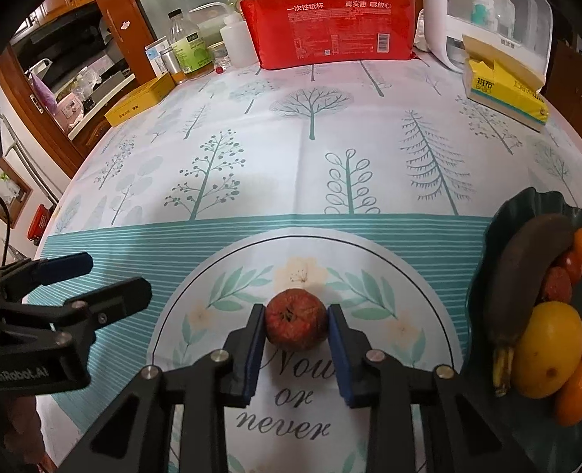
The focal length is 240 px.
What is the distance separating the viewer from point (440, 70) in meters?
0.276

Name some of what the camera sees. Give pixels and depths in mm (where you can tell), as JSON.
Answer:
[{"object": "dark green dish", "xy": [528, 203]}, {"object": "yellow box", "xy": [140, 100], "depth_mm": 394}, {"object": "yellow citrus", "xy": [546, 347]}, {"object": "white appliance", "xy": [488, 17]}, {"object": "blackened banana", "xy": [528, 261]}, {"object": "tissue box", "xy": [504, 95]}]

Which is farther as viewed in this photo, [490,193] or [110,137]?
[110,137]

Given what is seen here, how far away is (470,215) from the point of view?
138 mm

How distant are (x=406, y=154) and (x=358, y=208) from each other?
77mm

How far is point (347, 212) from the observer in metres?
0.159

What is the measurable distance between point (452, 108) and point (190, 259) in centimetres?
32.7

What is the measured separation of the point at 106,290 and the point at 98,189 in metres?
0.307

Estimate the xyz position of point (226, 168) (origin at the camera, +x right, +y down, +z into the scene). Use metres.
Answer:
(-0.060, -0.064, 0.211)

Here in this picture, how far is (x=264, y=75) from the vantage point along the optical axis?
33.5 cm

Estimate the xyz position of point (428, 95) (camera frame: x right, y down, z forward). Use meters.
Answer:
(0.178, -0.189, 0.230)

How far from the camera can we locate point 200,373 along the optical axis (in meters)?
0.065

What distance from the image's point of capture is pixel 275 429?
3.83 inches

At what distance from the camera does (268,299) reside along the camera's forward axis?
0.456 feet

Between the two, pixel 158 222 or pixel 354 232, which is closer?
pixel 354 232

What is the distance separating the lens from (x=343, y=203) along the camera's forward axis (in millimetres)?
164

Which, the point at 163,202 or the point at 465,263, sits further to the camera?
the point at 163,202

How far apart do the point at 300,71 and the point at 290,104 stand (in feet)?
0.416
